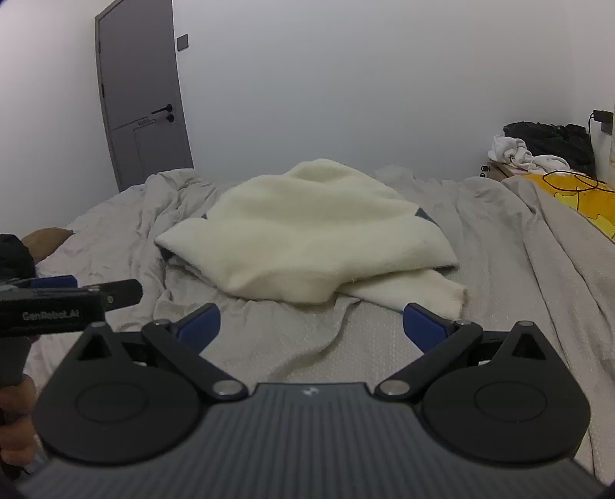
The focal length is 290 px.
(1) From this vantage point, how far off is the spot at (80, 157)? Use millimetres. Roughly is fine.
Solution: 1571 millimeters.
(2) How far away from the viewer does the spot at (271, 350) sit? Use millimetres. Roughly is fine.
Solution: 338 millimeters.
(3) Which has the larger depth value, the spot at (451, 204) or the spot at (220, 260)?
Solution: The spot at (451, 204).
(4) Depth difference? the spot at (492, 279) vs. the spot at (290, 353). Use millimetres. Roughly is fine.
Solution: 56 millimeters.
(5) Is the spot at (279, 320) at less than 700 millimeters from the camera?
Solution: Yes.
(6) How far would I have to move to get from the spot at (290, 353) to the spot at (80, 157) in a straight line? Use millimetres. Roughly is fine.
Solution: 2275 millimeters.
